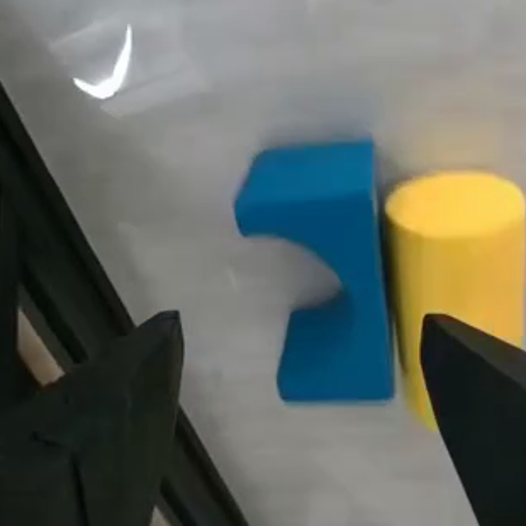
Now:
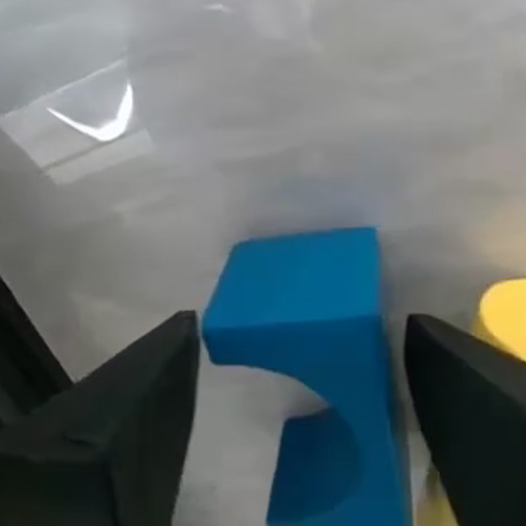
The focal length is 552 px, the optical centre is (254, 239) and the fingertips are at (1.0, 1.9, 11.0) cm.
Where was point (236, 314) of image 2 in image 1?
[263, 195]
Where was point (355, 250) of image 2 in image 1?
[354, 155]
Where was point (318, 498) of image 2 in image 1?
[317, 370]
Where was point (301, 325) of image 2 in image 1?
[312, 200]
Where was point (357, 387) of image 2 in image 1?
[350, 256]
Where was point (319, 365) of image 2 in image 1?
[327, 234]
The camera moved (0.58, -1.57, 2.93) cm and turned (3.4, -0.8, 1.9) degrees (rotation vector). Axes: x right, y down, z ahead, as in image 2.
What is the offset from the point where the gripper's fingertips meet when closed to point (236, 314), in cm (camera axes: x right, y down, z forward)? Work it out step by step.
Match in image 1: (263, 195)
Lens distortion: small
Corrected for the turn = (263, 195) rotated by (-3.4, 0.8, -1.9) degrees = (270, 227)
Parallax in y = 227 − 314 = -87 px
Pixels from centre = 227 − 239 = -12 px
Depth = (focal length × move down − pixels from centre × move ahead) ÷ parallax = (552 × (-1.57) − (-12) × 2.93) ÷ (-87) = (-866.64 − (-35.16)) ÷ (-87) = -831.48 ÷ (-87) = 9.6 cm
Right of the camera = (x − centre x) × depth ÷ focal length = (236 − 254) × 9.6 ÷ 552 = -0.3 cm
Down from the camera = (y − centre y) × depth ÷ focal length = (314 − 239) × 9.6 ÷ 552 = 1.3 cm
From the fingertips = (right, down, depth) − fingertips = (-0.3, 1.3, 9.6) − (1.0, 1.9, 11.0) = (-1.3, -0.6, -1.4) cm
Would the fingertips close on that exact spot? maybe
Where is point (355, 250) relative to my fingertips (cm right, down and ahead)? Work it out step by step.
Match in image 1: (354, 155)
Lens distortion: small
Corrected for the turn = (354, 155) rotated by (-3.4, 0.8, -1.9) degrees = (359, 185)
Parallax in y = 185 − 250 = -65 px
Pixels from centre = 185 − 239 = -54 px
Depth = (focal length × move down − pixels from centre × move ahead) ÷ parallax = (552 × (-1.57) − (-54) × 2.93) ÷ (-65) = (-866.64 − (-158.22)) ÷ (-65) = -708.42 ÷ (-65) = 10.9 cm
Right of the camera = (x − centre x) × depth ÷ focal length = (355 − 254) × 10.9 ÷ 552 = 2.0 cm
Down from the camera = (y − centre y) × depth ÷ focal length = (250 − 239) × 10.9 ÷ 552 = 0.2 cm
From the fingertips = (right, down, depth) − fingertips = (2.0, 0.2, 10.9) − (1.0, 1.9, 11.0) = (1.0, -1.7, -0.1) cm
Would the fingertips close on that exact spot? maybe
